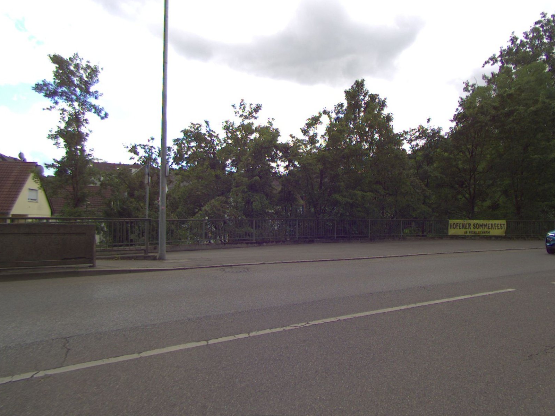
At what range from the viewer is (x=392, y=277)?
7.63 m

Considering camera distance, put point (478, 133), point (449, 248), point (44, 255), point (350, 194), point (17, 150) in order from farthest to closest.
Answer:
point (17, 150) → point (478, 133) → point (350, 194) → point (449, 248) → point (44, 255)

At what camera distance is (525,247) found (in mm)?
15414

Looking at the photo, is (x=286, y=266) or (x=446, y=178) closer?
(x=286, y=266)

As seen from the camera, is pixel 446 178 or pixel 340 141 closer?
pixel 340 141

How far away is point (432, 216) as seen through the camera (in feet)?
81.7

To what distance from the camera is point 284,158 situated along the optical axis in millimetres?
22123

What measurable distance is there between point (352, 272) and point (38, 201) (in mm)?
38126

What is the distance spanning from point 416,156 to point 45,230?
2516 cm

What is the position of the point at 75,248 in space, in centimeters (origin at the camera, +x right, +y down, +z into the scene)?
(-446, 85, 743)

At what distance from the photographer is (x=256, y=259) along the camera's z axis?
31.6ft

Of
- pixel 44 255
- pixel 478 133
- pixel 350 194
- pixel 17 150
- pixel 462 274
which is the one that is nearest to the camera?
pixel 44 255

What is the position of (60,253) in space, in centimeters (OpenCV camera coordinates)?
(-471, 95, 730)

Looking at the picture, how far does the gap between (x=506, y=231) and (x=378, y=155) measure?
9.33 meters

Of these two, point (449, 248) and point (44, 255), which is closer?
point (44, 255)

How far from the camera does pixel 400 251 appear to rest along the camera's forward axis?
40.1ft

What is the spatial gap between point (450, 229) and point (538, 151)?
31.5 feet

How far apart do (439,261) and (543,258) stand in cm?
432

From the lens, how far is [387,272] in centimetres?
830

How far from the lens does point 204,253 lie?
1181 centimetres

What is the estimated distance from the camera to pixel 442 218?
991 inches

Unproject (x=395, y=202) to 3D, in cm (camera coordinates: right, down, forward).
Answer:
(852, -37, 2484)

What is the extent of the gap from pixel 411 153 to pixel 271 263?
19529 millimetres
